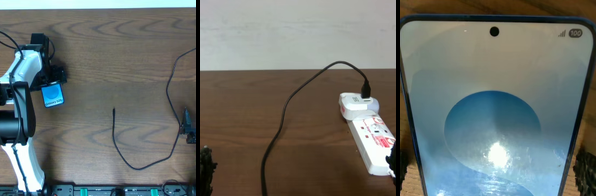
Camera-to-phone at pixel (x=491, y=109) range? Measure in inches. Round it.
3 in
